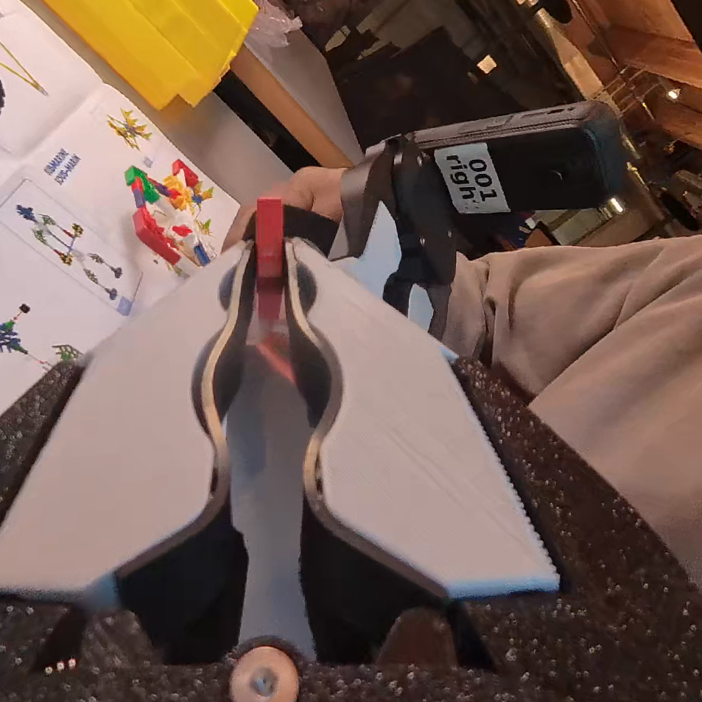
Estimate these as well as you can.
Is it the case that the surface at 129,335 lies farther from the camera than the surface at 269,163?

nope

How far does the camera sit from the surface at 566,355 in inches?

about 18.5 inches

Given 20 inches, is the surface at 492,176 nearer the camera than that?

yep

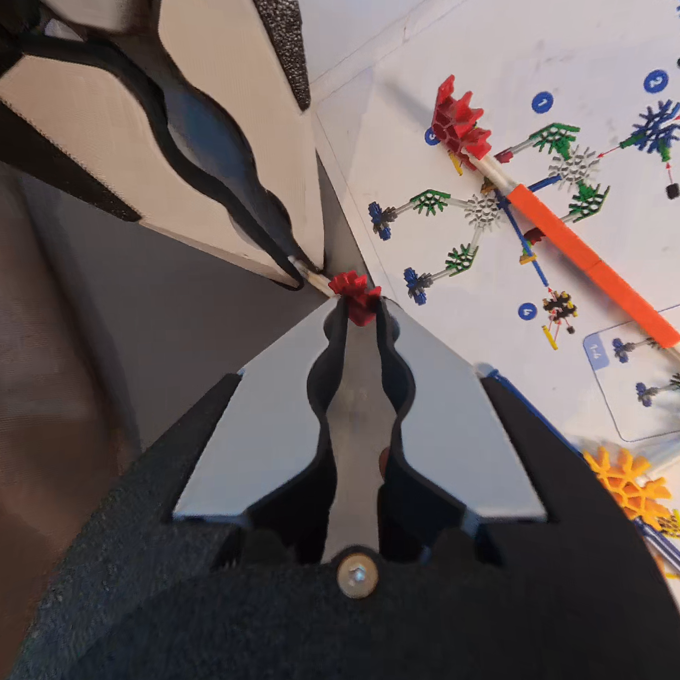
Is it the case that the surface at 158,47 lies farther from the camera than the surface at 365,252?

nope

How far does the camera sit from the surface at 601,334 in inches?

about 5.3 inches

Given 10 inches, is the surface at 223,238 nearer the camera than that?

yep

